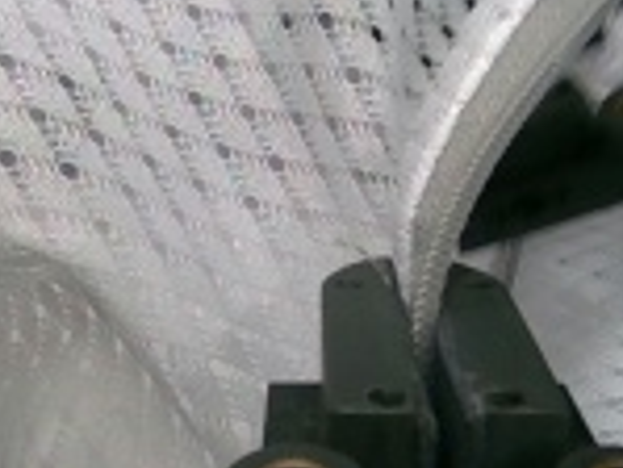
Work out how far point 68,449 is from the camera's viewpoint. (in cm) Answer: Around 12.3 centimetres.
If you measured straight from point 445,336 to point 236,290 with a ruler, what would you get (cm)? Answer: Just about 3.7 centimetres.
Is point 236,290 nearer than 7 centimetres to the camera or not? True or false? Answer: False
